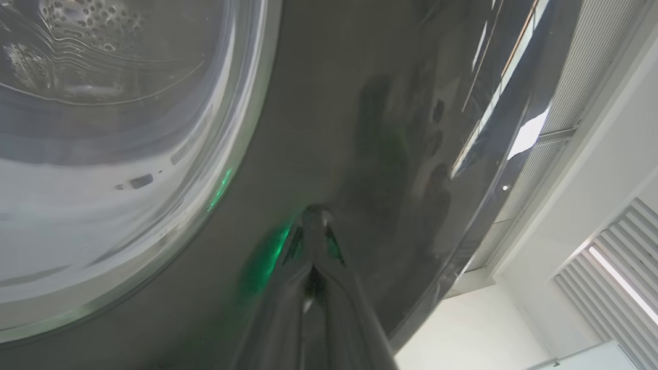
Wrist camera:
Input: distance from camera to point (595, 366)?
Output: 1.22 metres
Input: Of point (547, 256) and point (589, 194), which one is farther from the camera?
Output: Point (547, 256)
Input: distance from camera to point (511, 303)?
Output: 2.71 metres
Input: Distance of point (563, 309) from camera < 4 metres? (Y/N)
Output: Y
Input: depth of point (512, 238)
Output: 2.67 metres
Input: how far apart point (511, 303) and point (547, 256)
Output: 0.58 metres
